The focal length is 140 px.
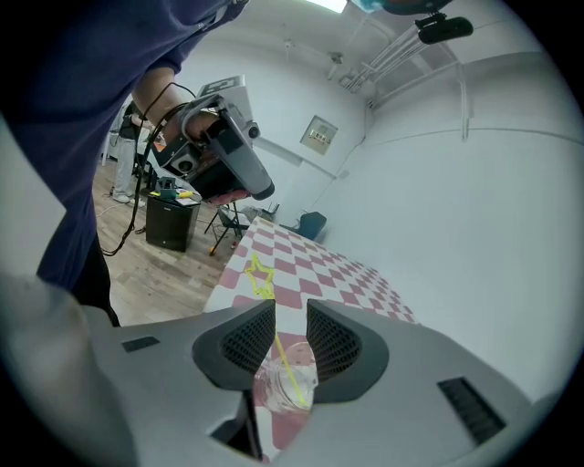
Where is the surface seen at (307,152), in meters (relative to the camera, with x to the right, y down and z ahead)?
(0.255, -1.319, 2.146)

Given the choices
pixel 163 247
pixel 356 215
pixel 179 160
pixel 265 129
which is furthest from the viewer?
pixel 265 129

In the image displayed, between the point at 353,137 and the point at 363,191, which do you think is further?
the point at 353,137

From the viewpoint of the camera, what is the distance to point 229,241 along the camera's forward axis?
182.1 cm

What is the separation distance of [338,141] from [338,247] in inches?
71.36

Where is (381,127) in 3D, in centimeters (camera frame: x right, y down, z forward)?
(136.6, -157.2, 157.7)

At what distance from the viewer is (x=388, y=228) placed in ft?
3.42

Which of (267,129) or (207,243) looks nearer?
(207,243)

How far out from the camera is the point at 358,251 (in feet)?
4.22

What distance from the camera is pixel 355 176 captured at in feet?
6.14

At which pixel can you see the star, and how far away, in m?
(258,275), 0.372 m

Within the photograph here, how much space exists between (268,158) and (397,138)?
77.30 inches

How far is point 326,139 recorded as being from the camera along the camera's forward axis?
204.9 centimetres

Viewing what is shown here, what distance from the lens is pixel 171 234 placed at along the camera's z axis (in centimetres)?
107.4

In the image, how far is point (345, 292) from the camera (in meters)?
0.50

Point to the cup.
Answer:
(285, 382)

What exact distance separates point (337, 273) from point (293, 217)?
6.832 ft

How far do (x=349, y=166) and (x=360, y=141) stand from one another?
54.4cm

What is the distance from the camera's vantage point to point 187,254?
1208 millimetres
